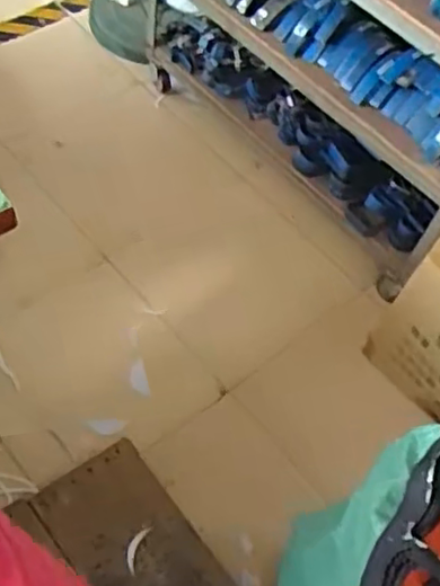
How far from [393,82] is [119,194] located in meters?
0.785

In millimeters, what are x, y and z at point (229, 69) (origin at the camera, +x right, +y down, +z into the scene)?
(26, -647, 2049)

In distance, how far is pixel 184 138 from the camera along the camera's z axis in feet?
6.847

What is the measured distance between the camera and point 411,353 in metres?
1.668

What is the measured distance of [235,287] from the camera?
6.140 ft

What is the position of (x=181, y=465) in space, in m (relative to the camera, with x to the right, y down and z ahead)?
(-0.091, 0.402, 1.607)

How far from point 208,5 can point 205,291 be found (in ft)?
2.489

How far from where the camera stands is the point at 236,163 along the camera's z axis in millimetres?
2045

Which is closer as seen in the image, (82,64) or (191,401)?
(191,401)

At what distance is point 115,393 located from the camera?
1675mm

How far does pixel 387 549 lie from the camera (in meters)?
0.523

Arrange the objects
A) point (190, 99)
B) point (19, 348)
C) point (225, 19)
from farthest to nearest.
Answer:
point (190, 99) → point (225, 19) → point (19, 348)

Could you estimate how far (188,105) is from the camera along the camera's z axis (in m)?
2.125

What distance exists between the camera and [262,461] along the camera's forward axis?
163.1cm

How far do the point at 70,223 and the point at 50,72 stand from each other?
54.5 cm

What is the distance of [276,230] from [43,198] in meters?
0.653

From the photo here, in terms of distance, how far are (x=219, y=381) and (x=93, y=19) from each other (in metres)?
1.318

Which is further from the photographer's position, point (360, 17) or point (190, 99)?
point (190, 99)

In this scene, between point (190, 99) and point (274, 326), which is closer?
point (274, 326)

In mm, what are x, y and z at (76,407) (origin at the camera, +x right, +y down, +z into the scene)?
(-342, 272, 1642)

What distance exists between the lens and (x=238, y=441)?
5.420ft

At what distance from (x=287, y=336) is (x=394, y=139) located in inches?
21.85

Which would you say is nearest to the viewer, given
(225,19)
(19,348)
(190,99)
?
(19,348)
